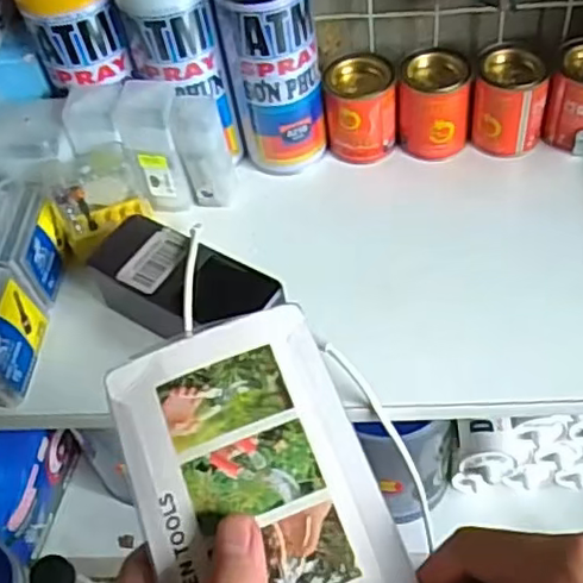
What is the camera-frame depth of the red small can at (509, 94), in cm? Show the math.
Edges: (514, 43), (502, 157)
True size across the view ≈ 8.8 cm
Apparent size = sqrt((514 - 502)^2 + (157 - 43)^2) = 115 px
Focal length ≈ 740 px
Distance = focal length * true size / apparent size = 740 * 8.8 / 115 = 56.6 cm
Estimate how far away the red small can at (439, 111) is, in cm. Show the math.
Edges: (436, 47), (432, 160)
True size across the view ≈ 8.8 cm
Apparent size = sqrt((436 - 432)^2 + (160 - 47)^2) = 113 px
Distance = focal length * true size / apparent size = 740 * 8.8 / 113 = 57.6 cm
